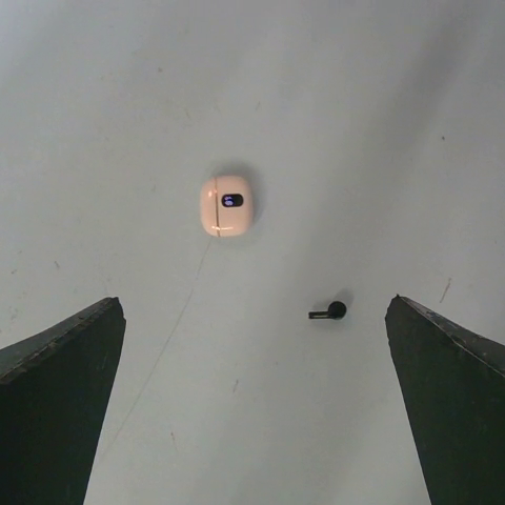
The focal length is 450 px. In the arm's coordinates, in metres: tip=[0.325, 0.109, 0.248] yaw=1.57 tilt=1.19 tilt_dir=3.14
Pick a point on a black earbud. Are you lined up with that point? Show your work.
Black earbud: pixel (335, 312)
Going straight down, the gripper lands at: (257, 361)
Error right in the image ≈ 0.064 m
Error up in the image ≈ 0.037 m
Image right, in the arm's axes = (cos(yaw), sin(yaw)) = (cos(1.57), sin(1.57)) = (0.001, 1.000)
Image up, in the arm's axes = (-sin(yaw), cos(yaw)) = (-1.000, 0.001)
Move = error right * image right + error up * image up = 0.064 * (0.001, 1.000) + 0.037 * (-1.000, 0.001) = (-0.037, 0.064) m
Goal = tip + move = (0.325, 0.109) + (-0.037, 0.064) = (0.288, 0.173) m
Length of the move = sqrt((-0.037)^2 + 0.064^2) = 0.074 m
Lined up (within 0.02 m)? 0.074 >= 0.02, so no
